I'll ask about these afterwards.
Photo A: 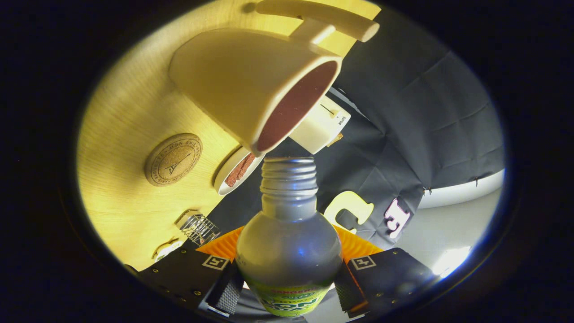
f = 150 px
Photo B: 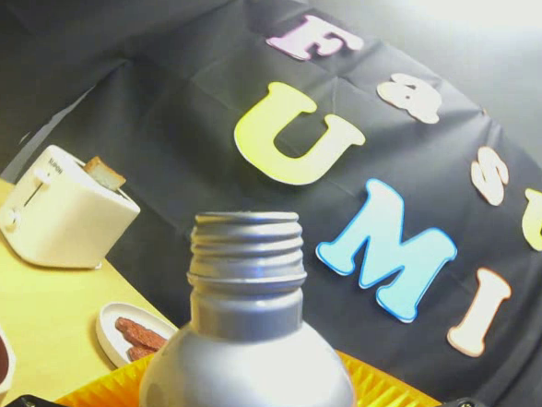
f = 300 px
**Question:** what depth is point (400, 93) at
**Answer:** 887 millimetres

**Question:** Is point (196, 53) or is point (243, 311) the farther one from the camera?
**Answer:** Point (196, 53)

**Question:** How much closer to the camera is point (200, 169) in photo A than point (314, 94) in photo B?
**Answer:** 638 millimetres

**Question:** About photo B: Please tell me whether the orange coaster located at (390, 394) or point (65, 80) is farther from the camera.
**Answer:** Point (65, 80)

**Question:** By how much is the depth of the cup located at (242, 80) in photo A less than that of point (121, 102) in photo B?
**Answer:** 772 millimetres

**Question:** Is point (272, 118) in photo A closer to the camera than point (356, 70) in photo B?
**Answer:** Yes

